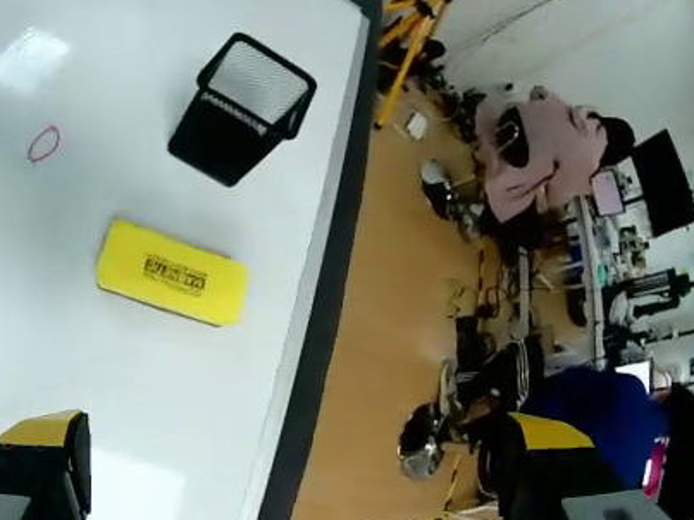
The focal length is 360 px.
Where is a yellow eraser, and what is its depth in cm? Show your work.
Position in the image: (166, 272)
Edge pixels: (162, 309), (184, 243)
Size in the image = √((184 − 162)² + (309 − 243)²) = 70 px
Real size ≈ 5.0 cm
Depth = focal length × real size ÷ size in the image = 360 × 5.0 ÷ 70 = 25.7 cm
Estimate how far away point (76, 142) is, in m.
0.248
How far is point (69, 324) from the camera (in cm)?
22.0
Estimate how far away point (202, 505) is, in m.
0.237
